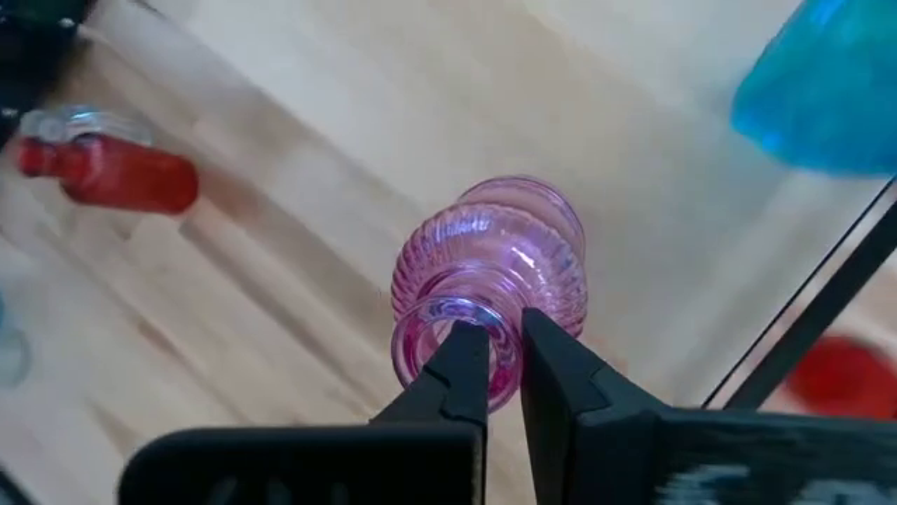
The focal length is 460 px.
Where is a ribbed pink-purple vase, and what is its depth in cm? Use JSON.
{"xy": [491, 258], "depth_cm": 11.9}
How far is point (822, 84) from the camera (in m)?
0.147
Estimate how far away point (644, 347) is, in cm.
22.5
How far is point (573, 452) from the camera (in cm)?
6.0
